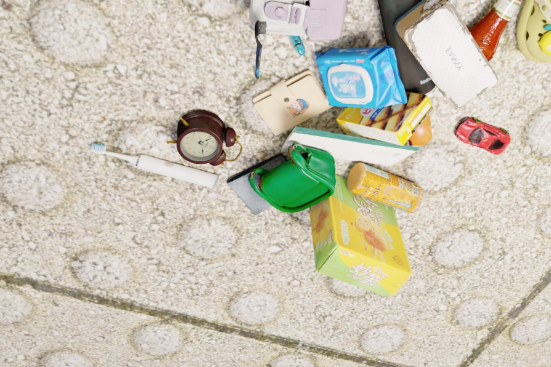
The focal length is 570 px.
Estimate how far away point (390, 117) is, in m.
0.890
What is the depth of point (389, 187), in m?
1.028
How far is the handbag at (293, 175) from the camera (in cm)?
98.0
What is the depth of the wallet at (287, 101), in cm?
95.7
